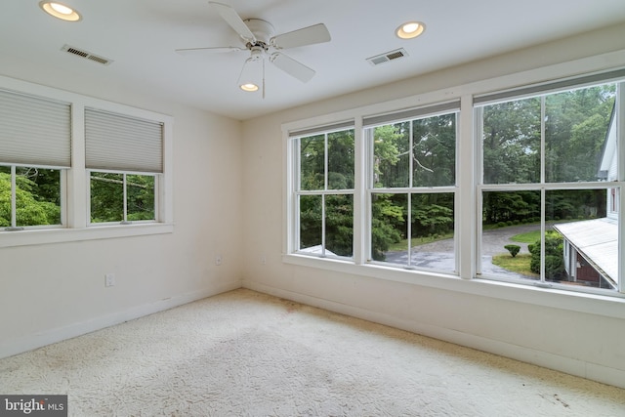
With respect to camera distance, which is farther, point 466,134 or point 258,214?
point 258,214

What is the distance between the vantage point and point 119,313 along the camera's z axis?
2.99 m

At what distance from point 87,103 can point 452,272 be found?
3.85 m

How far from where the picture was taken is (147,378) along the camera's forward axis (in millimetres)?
2064

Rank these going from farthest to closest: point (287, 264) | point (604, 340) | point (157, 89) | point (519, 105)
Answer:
point (287, 264), point (157, 89), point (519, 105), point (604, 340)

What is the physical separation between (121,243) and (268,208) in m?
1.73

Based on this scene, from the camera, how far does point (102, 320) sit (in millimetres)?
2865

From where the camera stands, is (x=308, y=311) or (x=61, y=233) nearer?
(x=61, y=233)

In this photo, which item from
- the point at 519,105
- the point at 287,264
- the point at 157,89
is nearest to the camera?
the point at 519,105

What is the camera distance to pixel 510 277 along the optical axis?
2.42m

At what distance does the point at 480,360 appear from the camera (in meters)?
2.29

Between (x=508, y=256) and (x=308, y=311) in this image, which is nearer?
(x=508, y=256)

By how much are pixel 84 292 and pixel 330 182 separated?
109 inches

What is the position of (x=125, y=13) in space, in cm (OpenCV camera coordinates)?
(-119, -125, 182)

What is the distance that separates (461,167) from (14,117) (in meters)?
3.86

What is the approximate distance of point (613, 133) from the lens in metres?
2.04

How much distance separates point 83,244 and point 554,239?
417 centimetres

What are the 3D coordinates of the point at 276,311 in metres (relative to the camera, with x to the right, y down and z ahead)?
(-0.42, 1.20, 3.33)

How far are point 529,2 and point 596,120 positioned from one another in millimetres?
1059

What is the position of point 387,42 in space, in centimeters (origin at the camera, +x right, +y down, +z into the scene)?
(56, -125, 215)

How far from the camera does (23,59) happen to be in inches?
94.5

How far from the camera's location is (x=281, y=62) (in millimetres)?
2037

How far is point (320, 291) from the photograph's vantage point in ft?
11.3
